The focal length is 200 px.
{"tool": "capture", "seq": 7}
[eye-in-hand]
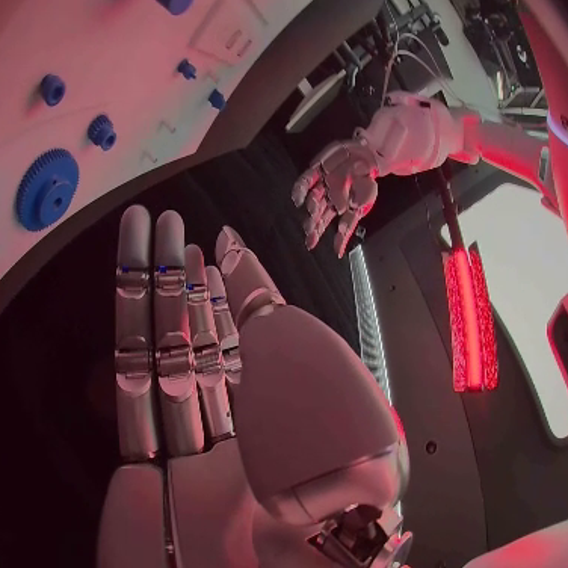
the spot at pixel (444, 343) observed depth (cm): 140
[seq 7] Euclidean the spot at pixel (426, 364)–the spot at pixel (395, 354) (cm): 31
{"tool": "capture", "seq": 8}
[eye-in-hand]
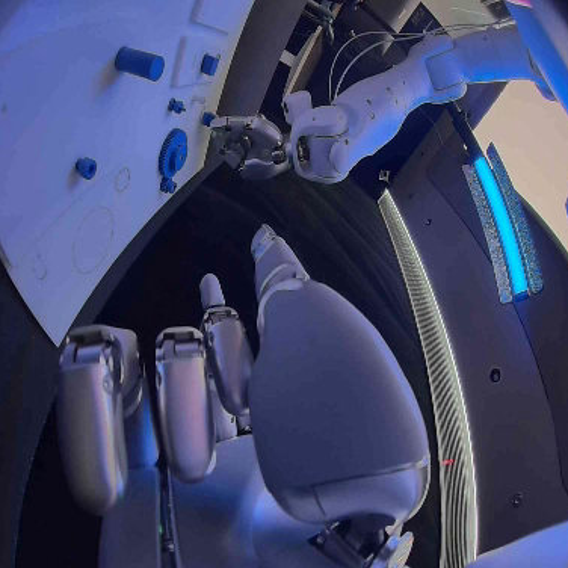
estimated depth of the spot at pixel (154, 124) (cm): 18
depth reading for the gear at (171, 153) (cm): 23
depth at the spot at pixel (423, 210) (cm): 207
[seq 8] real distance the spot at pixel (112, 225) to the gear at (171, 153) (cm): 11
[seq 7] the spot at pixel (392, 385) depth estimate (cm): 150
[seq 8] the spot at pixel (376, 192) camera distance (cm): 311
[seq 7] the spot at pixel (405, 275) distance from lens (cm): 221
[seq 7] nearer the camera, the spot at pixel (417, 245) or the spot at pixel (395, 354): spot at pixel (395, 354)
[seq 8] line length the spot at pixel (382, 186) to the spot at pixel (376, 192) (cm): 13
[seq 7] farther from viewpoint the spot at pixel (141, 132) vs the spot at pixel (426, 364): spot at pixel (426, 364)
